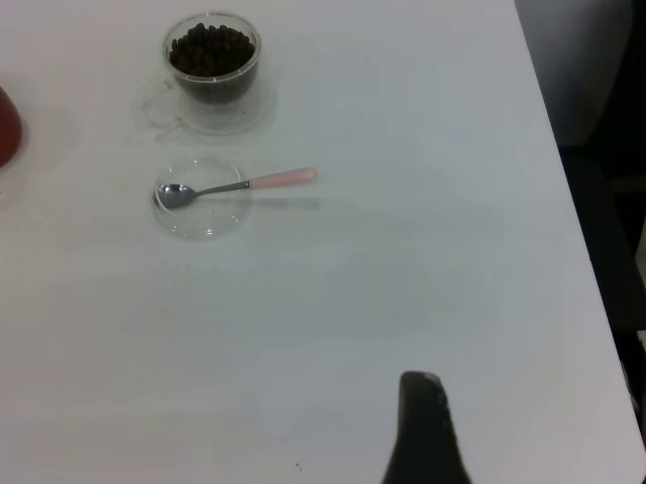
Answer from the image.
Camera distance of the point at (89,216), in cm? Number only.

53.2

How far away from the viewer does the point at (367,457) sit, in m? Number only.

0.436

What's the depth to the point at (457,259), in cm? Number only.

51.3

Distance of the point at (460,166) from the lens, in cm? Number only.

55.8

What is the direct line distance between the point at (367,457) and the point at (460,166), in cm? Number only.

27.0

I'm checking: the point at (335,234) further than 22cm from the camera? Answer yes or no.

yes

